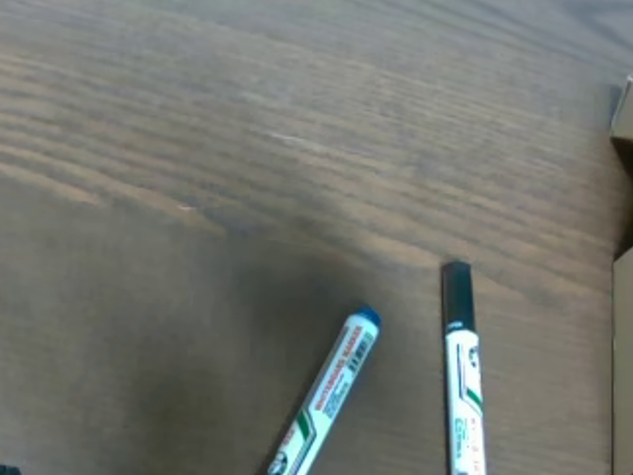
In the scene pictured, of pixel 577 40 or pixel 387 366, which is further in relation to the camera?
pixel 577 40

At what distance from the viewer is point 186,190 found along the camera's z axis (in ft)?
1.084

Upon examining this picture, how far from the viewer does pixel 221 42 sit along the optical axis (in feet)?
1.274

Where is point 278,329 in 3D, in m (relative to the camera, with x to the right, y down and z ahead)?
(-0.018, 0.044, 0.300)

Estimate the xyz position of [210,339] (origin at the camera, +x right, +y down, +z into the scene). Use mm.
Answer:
(-49, 47, 292)

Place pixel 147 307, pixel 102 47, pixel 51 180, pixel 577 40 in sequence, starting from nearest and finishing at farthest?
pixel 147 307 < pixel 51 180 < pixel 102 47 < pixel 577 40

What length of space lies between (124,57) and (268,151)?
0.332 ft

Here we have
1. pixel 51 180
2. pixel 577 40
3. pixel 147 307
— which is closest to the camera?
pixel 147 307

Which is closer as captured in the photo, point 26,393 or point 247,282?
point 26,393

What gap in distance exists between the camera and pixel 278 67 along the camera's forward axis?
386 mm

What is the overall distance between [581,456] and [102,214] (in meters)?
0.260

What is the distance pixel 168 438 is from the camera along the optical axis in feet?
0.871

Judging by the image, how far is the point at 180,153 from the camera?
0.342 meters

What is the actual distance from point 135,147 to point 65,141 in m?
0.036

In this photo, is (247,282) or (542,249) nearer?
(247,282)

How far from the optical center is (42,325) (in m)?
0.281

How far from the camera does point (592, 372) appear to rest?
31.9 centimetres

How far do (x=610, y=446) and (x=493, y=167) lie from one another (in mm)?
166

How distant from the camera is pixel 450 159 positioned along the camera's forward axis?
0.374 m

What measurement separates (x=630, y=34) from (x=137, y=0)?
342 millimetres

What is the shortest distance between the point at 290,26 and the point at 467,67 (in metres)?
0.117

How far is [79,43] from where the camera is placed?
36.8cm

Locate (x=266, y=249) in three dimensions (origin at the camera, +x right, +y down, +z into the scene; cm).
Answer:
(-2.5, 0.6, 32.1)
